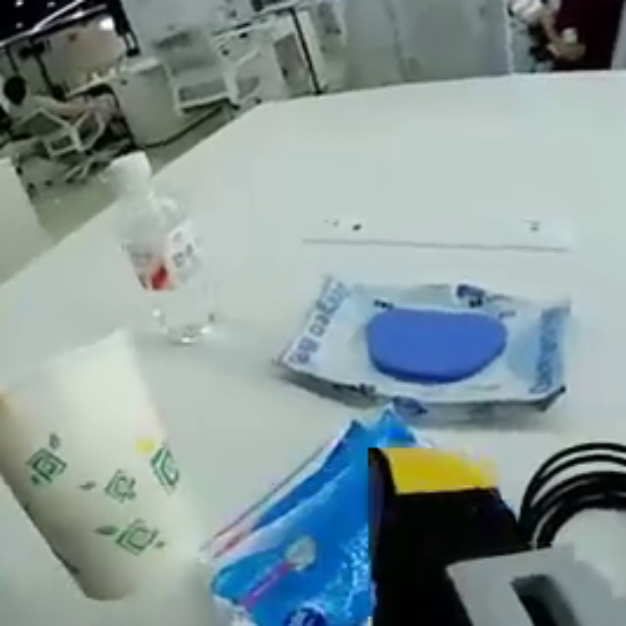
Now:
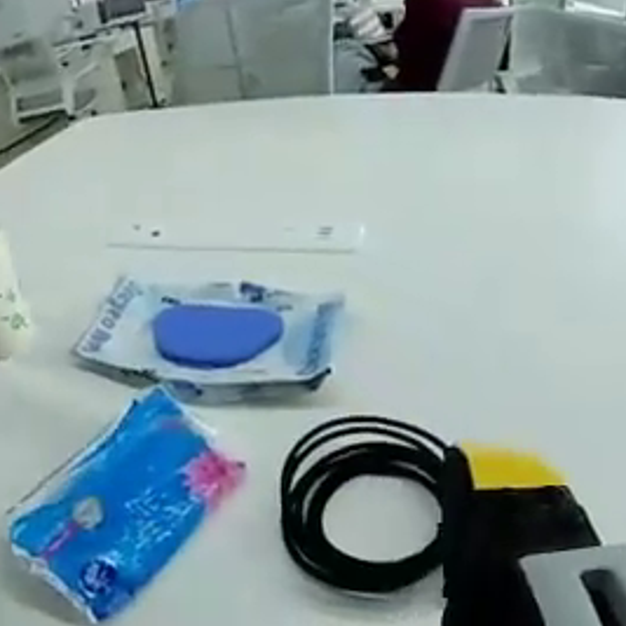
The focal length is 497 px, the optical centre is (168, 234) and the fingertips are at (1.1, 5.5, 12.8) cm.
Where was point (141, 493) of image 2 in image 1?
[359, 531]
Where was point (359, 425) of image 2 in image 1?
[594, 452]
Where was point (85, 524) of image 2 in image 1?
[295, 565]
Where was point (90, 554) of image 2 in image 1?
[297, 600]
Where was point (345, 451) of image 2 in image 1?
[573, 481]
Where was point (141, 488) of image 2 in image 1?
[360, 526]
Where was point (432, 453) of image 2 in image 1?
out of view
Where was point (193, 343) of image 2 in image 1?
[412, 354]
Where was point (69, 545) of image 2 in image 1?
[274, 590]
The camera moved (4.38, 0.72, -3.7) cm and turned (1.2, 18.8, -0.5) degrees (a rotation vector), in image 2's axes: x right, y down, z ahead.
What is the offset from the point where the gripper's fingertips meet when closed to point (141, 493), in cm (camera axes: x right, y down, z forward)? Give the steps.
In image 1: (359, 531)
Lens distortion: too large to triangulate
Depth ≈ 26.2 cm
Right of the camera ≈ -1.6 cm
Down from the camera ≈ 15.2 cm
Offset = (right, down, depth) − fingertips = (-1.6, 15.2, 26.2) − (1.1, 5.5, 12.8) = (-2.7, 9.7, 13.4) cm
Between the fingers? no
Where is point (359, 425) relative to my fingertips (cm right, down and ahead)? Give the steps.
In image 1: (594, 452)
Lens distortion: too large to triangulate
Depth ≈ 29.8 cm
Right of the camera ≈ 12.8 cm
Down from the camera ≈ 12.8 cm
Offset = (right, down, depth) − fingertips = (12.8, 12.8, 29.8) − (1.1, 5.5, 12.8) = (11.7, 7.3, 17.0) cm
Between the fingers? no
